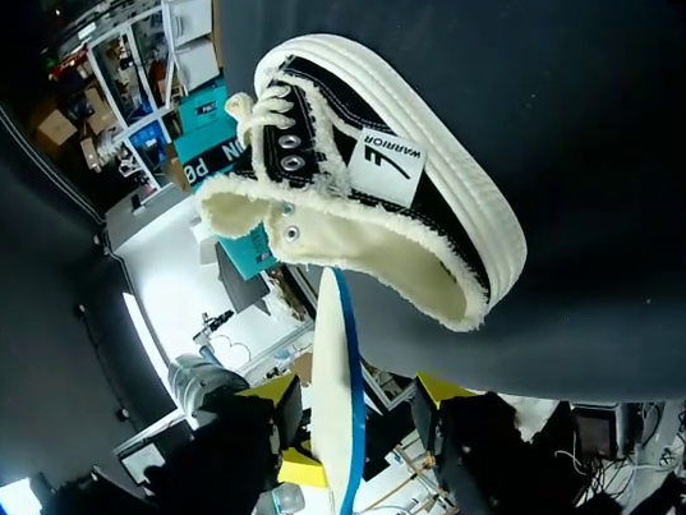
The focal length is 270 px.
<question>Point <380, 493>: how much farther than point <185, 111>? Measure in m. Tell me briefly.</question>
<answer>by 1.27 metres</answer>
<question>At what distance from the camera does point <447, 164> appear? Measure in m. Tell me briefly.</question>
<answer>Approximately 0.12 metres.</answer>
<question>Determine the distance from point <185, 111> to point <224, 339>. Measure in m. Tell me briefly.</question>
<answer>It comes to 2.39 metres.</answer>
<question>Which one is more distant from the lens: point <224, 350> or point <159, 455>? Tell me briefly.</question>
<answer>Point <224, 350>, it's more distant.</answer>
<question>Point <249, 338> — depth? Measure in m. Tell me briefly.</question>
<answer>That's 2.86 metres.</answer>
